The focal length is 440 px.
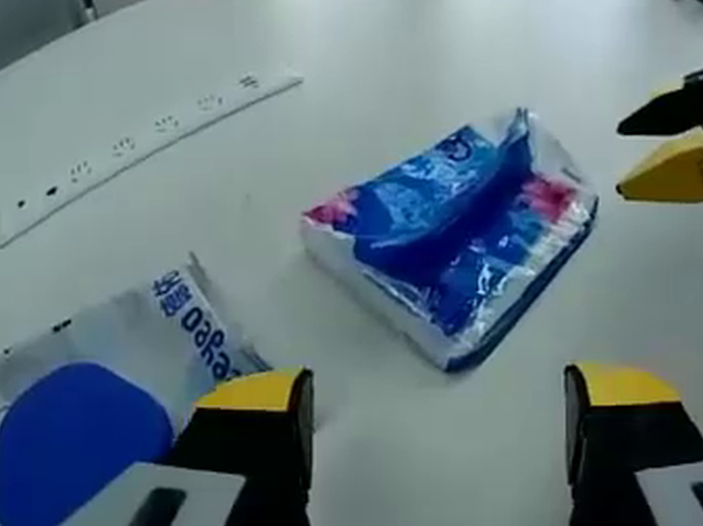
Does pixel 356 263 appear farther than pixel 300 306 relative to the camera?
No

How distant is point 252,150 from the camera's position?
294 millimetres

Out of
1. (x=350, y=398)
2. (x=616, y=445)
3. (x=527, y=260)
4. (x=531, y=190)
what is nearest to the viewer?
(x=616, y=445)

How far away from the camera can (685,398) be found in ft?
0.476

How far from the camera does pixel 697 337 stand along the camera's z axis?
16.1cm

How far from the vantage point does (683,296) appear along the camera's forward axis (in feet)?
0.582

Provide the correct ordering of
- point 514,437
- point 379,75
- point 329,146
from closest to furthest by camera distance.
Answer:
point 514,437 < point 329,146 < point 379,75

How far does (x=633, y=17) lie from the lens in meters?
0.444

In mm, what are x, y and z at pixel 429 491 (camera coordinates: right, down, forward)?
(25, 85, 145)

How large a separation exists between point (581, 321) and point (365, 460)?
11.3cm

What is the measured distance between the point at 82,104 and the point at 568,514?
1.687 ft

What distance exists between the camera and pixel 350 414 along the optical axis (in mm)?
170

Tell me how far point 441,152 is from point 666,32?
1.491ft

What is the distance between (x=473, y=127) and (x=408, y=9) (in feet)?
1.043

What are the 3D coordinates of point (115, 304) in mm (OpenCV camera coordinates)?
(-119, 25, 199)

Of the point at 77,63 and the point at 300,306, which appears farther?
the point at 77,63

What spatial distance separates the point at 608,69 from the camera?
33.9cm

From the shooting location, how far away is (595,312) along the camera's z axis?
18.2 cm

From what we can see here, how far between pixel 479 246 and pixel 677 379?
0.374ft

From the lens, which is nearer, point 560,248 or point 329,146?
point 560,248

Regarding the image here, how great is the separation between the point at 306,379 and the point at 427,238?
0.314ft

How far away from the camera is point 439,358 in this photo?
0.577ft

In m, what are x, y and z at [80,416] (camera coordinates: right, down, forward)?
(-0.121, 0.072, 0.160)
